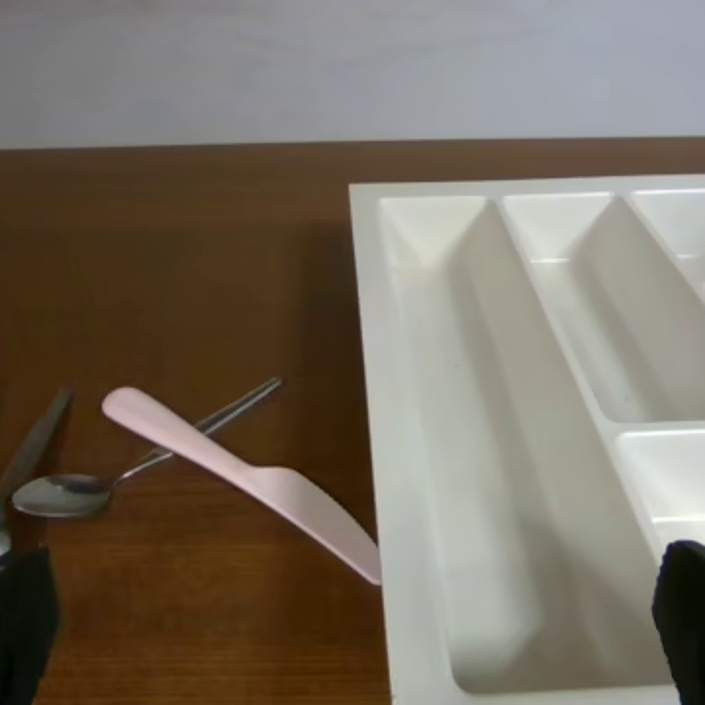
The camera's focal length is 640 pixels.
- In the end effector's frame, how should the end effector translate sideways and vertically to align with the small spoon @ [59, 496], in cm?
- Left by 13.2 cm, down by 10.7 cm.
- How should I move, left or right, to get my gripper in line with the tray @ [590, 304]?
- Right.
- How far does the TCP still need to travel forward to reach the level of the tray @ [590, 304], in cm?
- 30.3 cm.
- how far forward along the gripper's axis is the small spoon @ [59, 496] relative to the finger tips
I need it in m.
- 0.152 m.
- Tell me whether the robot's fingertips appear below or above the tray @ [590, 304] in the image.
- Below.
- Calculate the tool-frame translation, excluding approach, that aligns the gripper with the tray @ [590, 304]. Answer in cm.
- Right by 14.5 cm, down by 7.6 cm.
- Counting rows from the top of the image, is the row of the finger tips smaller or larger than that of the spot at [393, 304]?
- Larger.
